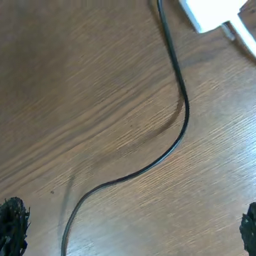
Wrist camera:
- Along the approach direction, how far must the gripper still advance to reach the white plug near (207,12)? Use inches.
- The white plug near (207,12): 6.5 inches.
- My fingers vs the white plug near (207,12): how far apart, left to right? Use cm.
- From here, 6.3 centimetres right.
